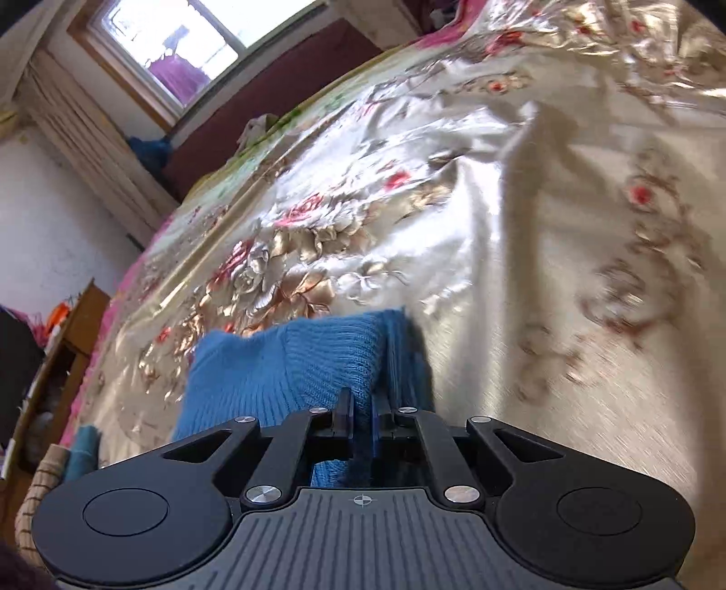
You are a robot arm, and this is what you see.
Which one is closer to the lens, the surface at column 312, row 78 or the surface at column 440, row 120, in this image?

surface at column 440, row 120

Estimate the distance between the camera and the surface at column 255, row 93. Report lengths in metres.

1.60

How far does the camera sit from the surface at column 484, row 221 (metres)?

0.20

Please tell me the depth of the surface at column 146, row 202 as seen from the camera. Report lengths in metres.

1.89

